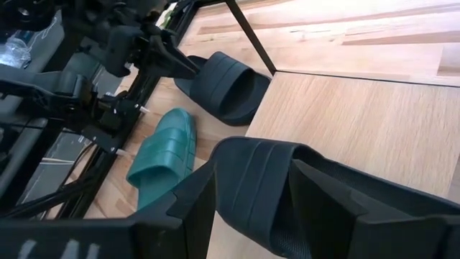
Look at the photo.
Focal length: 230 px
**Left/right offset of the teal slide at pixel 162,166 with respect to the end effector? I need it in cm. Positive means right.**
-11.7

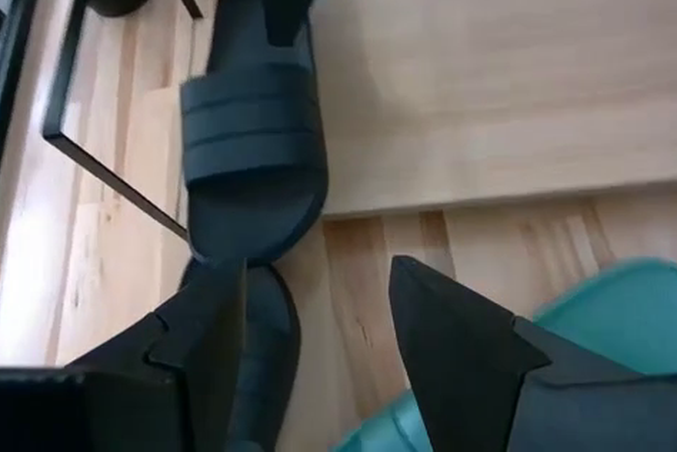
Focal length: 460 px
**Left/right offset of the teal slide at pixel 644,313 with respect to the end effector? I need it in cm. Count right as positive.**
19.5

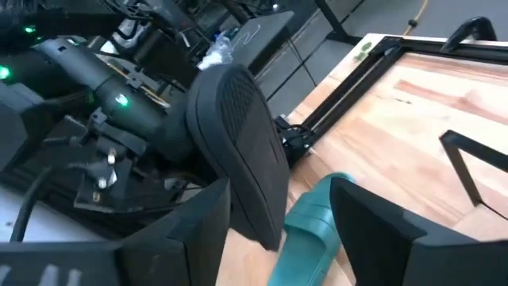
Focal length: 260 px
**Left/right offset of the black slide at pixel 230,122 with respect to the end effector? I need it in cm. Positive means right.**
-3.2

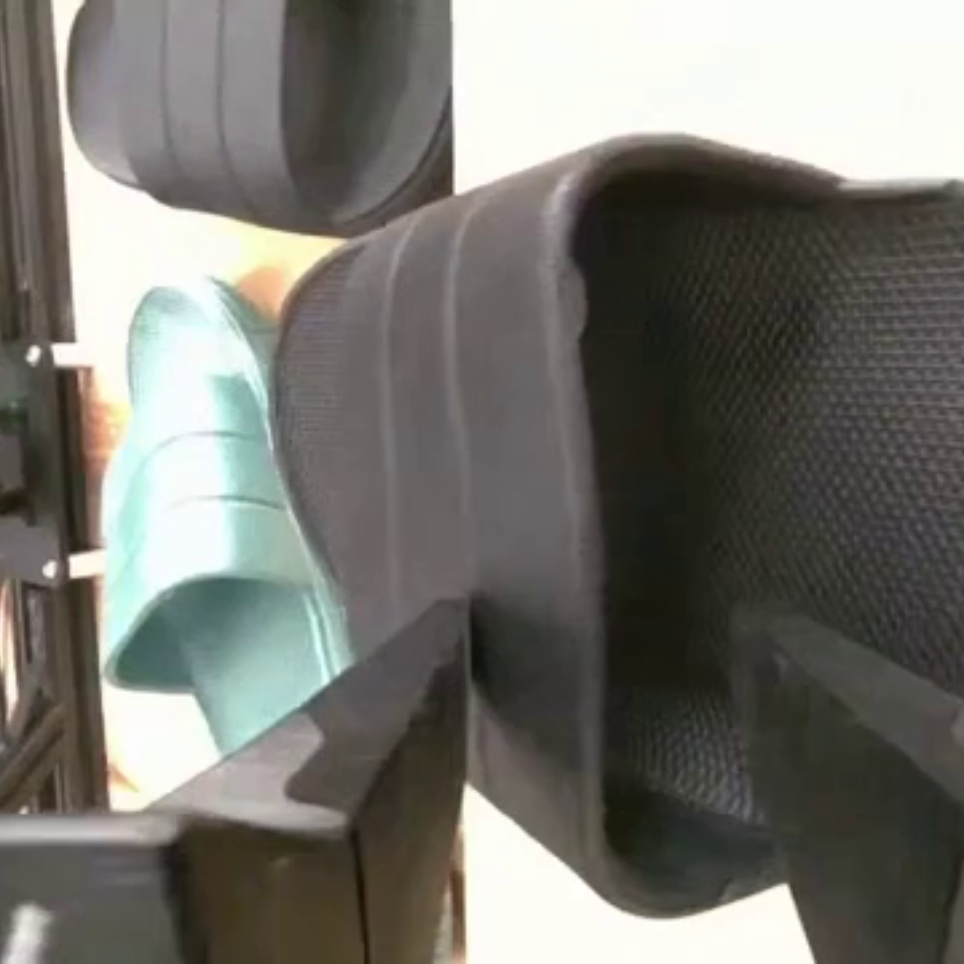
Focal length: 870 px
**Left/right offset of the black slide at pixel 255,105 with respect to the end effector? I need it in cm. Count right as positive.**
-8.5

